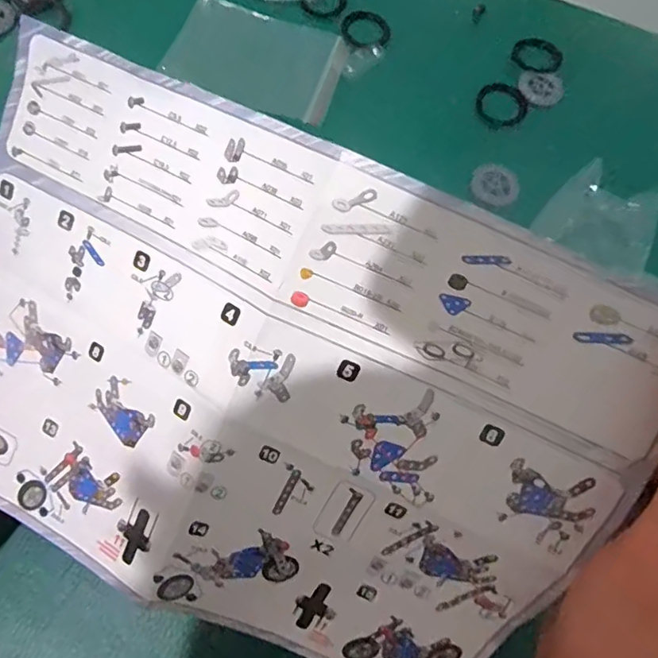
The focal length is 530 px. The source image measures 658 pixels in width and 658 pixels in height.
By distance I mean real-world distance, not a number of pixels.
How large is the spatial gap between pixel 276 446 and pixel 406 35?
1.206 feet

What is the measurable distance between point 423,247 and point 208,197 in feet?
0.213

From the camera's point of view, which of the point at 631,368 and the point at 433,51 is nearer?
the point at 631,368

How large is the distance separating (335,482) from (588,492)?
0.236ft

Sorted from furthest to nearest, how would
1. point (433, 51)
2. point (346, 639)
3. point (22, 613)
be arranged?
point (433, 51), point (22, 613), point (346, 639)

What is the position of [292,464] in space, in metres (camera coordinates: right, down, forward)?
(-0.012, 0.042, 0.168)

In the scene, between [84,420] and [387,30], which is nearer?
[84,420]

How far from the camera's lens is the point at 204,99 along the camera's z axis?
0.149 m

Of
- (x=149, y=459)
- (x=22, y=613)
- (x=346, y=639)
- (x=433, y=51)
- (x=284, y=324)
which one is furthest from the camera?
(x=433, y=51)

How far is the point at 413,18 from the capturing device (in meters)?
0.415

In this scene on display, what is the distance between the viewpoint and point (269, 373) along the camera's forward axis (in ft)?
0.516

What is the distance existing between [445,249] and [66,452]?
5.86 inches

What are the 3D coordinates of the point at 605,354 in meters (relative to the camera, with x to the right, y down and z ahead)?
(0.075, 0.006, 0.154)

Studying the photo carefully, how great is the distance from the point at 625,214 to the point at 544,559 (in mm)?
268

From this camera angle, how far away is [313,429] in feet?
0.534

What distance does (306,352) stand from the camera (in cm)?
15.6

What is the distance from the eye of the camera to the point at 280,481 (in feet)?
0.561

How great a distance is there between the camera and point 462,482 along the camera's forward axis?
0.165 meters

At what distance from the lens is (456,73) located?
402 millimetres

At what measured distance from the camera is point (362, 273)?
149 millimetres

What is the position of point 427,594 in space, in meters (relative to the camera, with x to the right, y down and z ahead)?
(0.032, 0.088, 0.185)

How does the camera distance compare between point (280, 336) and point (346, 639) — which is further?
point (346, 639)
